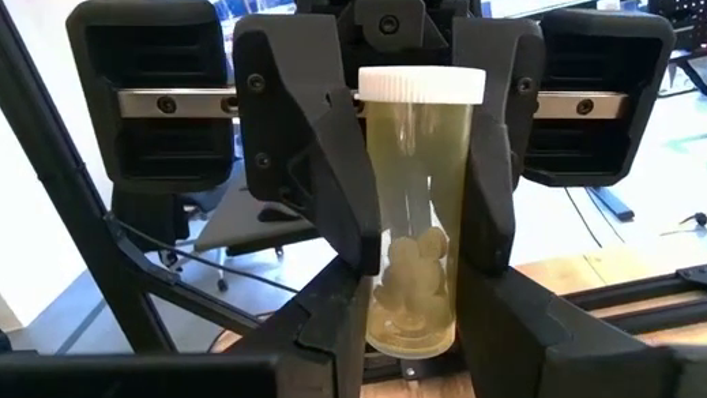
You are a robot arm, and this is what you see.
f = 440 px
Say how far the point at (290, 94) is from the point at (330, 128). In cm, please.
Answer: ~1.8 cm
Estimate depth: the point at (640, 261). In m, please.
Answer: Somewhere near 0.637 m.
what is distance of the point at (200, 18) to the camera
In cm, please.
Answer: Maybe 12.7 cm.
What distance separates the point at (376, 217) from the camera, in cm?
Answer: Depth: 9.1 cm.
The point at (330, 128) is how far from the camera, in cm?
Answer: It's 10.8 cm away.
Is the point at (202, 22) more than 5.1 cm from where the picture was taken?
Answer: yes
